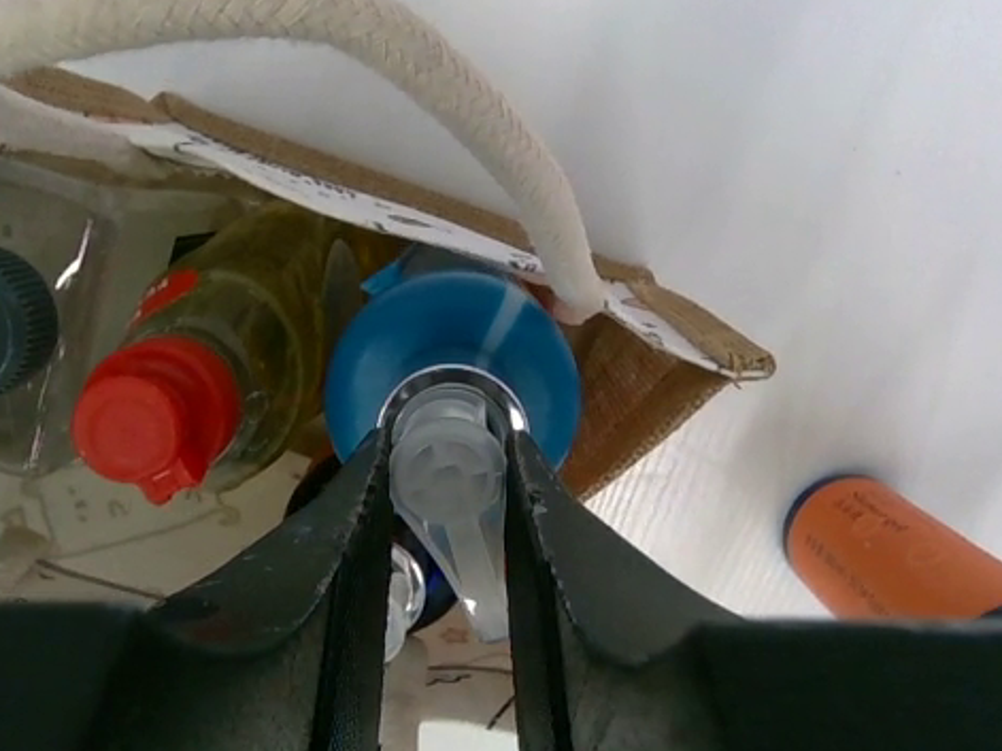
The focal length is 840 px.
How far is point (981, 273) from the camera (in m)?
0.359
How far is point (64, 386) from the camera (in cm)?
19.7
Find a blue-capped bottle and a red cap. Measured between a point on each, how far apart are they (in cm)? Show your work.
Blue-capped bottle: at (454, 358), depth ≈ 16.6 cm
Red cap: at (160, 407), depth ≈ 15.3 cm
Difference in the image plane ≈ 5.5 cm
Depth difference = 16.6 − 15.3 = 1.3 cm
Total distance = √(difference in the image plane² + depth difference²) = √(5.5² + 1.3²) = 5.7 cm
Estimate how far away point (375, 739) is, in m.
0.121
